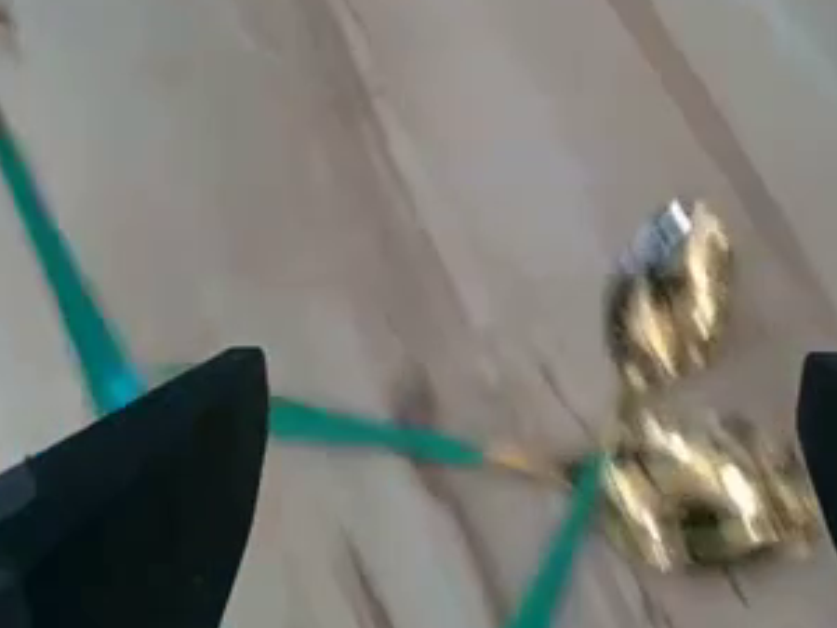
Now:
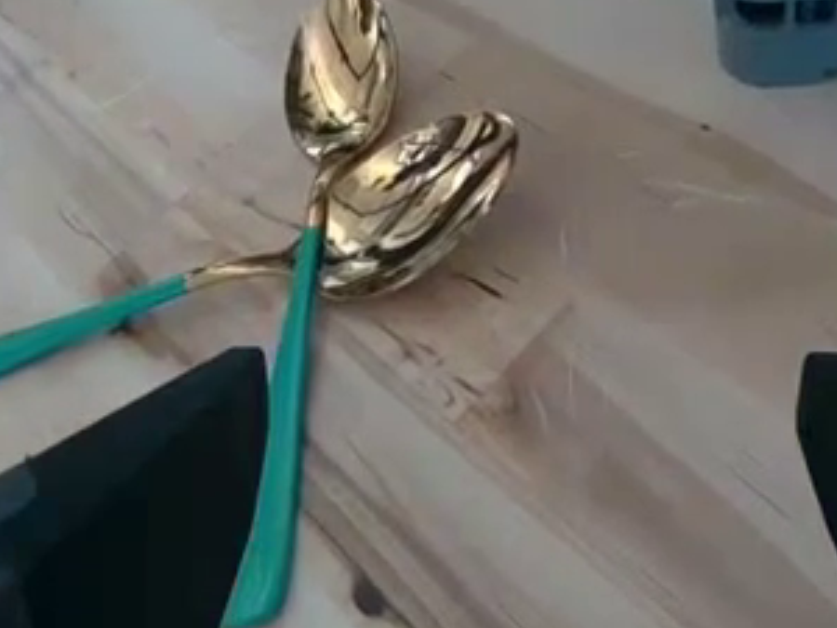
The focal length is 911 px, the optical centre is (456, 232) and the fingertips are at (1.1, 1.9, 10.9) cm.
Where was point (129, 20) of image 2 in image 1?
[474, 84]
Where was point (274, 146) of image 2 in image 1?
[584, 323]
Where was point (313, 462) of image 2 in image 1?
out of view
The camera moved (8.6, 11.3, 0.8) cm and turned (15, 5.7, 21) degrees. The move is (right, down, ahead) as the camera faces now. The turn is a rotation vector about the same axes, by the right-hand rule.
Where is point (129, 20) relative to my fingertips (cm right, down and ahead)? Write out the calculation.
Same point in image 1: (474, 84)
Lens distortion: small
Without the rotation = (474, 84) rotated by (-15, -5.7, -21) degrees = (374, 339)
Shift in y = 339 - 20 = 319 px
Pixels from centre = 339 - 232 = 107 px
Depth = (focal length · move down - pixels from centre · move ahead) / shift = (911 · 11.3 - 107 · 0.8) / 319 = (10294.3 - 85.6) / 319 = 10208.7 / 319 = 32.0 cm
Right of the camera = (x - centre x) · depth / focal length = (129 - 456) · 32.0 / 911 = -11.5 cm
Down from the camera = (y - centre y) · depth / focal length = (20 - 232) · 32.0 / 911 = -7.4 cm
From the fingertips = (right, down, depth) - fingertips = (-11.5, -7.4, 32.0) - (1.1, 1.9, 10.9) = (-12.6, -9.3, 21.1) cm
Between the fingers? no
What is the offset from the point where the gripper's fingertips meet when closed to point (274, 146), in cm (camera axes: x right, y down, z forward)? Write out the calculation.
Same point in image 1: (584, 323)
Lens distortion: small
Without the rotation = (584, 323) rotated by (-15, -5.7, -21) degrees = (568, 529)
Shift in y = 529 - 146 = 383 px
Pixels from centre = 529 - 232 = 297 px
Depth = (focal length · move down - pixels from centre · move ahead) / shift = (911 · 11.3 - 297 · 0.8) / 383 = (10294.3 - 237.6) / 383 = 10056.7 / 383 = 26.3 cm
Right of the camera = (x - centre x) · depth / focal length = (274 - 456) · 26.3 / 911 = -5.3 cm
Down from the camera = (y - centre y) · depth / focal length = (146 - 232) · 26.3 / 911 = -2.5 cm
From the fingertips = (right, down, depth) - fingertips = (-5.3, -2.5, 26.3) - (1.1, 1.9, 10.9) = (-6.4, -4.4, 15.4) cm
Between the fingers? no
